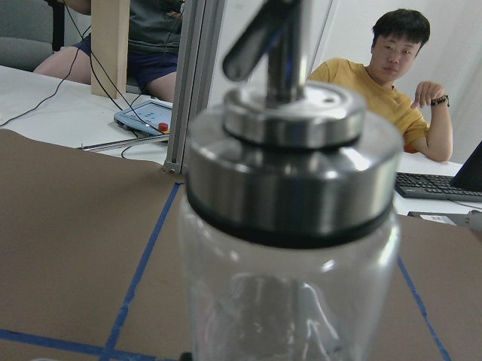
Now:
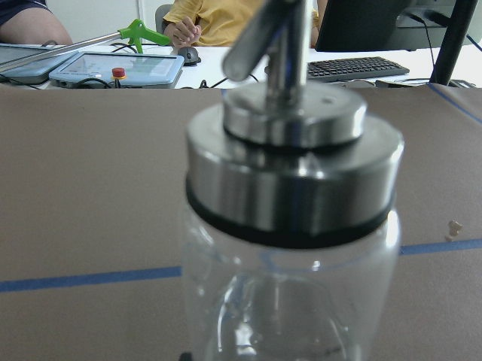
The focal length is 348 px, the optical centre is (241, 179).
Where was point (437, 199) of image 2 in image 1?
out of view
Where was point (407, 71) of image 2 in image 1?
out of view
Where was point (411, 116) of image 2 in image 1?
out of view
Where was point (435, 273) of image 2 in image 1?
out of view
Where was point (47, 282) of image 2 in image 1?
out of view
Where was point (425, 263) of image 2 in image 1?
out of view
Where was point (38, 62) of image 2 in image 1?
hidden
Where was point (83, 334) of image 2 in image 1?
out of view
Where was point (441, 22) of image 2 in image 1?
out of view
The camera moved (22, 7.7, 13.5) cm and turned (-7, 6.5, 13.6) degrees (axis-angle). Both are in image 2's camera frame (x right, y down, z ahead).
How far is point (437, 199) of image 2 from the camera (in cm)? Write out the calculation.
Same point in image 1: out of view, so can't triangulate
Depth by eye ≈ 37.5 cm
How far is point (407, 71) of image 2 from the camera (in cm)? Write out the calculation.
Same point in image 1: out of view, so can't triangulate
Depth by eye ≈ 107.3 cm
